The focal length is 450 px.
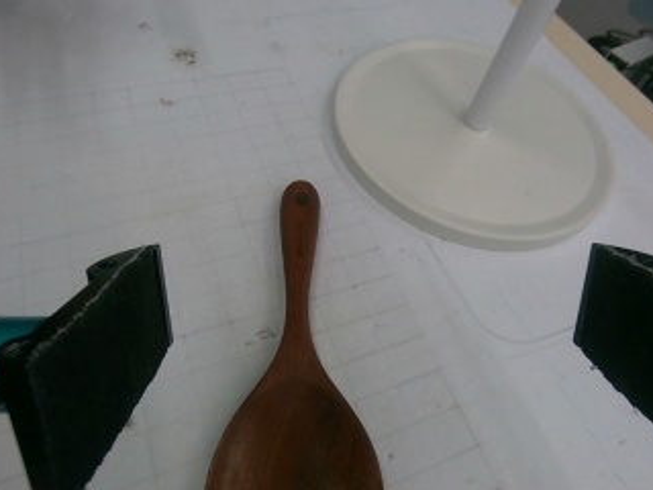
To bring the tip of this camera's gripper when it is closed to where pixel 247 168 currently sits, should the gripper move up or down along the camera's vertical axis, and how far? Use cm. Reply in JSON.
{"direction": "up", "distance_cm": 5.6}

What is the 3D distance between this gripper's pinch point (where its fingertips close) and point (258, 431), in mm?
107

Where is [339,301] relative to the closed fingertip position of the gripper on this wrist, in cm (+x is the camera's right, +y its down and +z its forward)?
(-0.1, 2.4, 12.9)

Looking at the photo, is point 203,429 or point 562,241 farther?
point 562,241

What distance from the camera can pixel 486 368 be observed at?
0.754ft

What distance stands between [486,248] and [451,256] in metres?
0.023

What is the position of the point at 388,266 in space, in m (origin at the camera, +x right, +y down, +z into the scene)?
(0.036, 0.012, 0.257)

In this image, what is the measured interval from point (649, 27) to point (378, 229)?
87.07 inches

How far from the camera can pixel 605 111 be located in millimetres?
369

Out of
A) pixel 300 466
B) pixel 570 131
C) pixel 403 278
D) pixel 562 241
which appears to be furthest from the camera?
pixel 570 131

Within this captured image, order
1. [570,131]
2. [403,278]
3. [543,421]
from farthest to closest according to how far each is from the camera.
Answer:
[570,131], [403,278], [543,421]

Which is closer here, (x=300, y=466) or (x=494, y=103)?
(x=300, y=466)

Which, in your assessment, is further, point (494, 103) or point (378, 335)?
point (494, 103)

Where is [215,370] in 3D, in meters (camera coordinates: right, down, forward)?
(-0.053, 0.060, 0.212)

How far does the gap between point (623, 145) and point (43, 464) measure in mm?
409

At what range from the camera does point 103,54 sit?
333 mm

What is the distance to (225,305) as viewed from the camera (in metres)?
0.232

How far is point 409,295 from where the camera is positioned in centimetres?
24.9

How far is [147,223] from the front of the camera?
25.4 centimetres

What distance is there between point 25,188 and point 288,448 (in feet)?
0.696

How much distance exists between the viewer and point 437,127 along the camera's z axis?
0.312 meters

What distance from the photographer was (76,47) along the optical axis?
333mm

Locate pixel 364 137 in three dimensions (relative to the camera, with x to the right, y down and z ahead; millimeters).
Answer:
(25, -72, 297)

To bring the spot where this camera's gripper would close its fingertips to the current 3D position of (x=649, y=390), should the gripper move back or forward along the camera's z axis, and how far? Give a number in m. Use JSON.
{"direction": "back", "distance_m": 0.039}

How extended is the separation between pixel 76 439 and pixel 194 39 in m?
0.360

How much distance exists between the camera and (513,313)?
250mm

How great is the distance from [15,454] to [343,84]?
0.288 m
